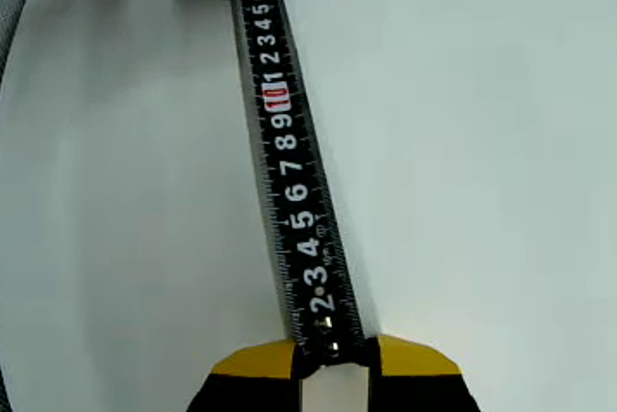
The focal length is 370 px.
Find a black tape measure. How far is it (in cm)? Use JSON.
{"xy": [315, 279], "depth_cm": 11.4}
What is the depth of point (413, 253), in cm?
13.8
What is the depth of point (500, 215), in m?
0.14
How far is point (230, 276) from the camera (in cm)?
13.5
